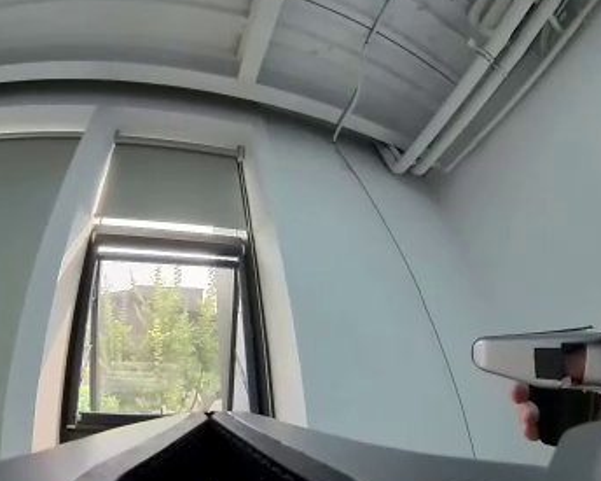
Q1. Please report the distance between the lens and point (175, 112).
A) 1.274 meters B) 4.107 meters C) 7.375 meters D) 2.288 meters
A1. A) 1.274 meters

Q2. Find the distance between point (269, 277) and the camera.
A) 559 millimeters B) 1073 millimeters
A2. B) 1073 millimeters

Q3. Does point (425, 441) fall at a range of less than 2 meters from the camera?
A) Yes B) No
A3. A) Yes

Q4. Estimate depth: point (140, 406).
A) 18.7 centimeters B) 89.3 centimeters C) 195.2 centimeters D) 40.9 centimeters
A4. B) 89.3 centimeters

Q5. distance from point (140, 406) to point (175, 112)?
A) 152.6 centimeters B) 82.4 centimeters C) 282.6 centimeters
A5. A) 152.6 centimeters

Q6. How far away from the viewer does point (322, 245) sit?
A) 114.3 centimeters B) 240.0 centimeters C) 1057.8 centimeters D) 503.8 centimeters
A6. A) 114.3 centimeters

